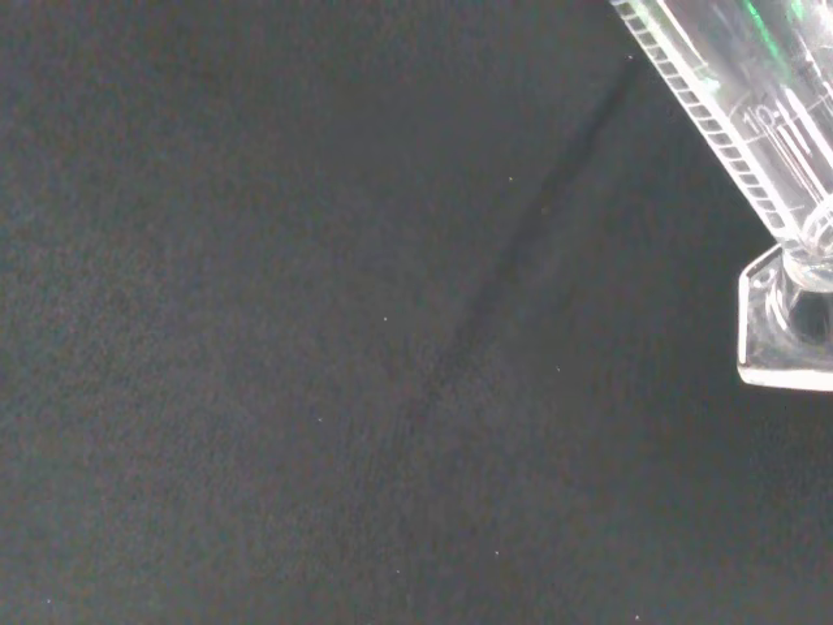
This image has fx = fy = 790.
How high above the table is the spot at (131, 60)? 0.0 cm.
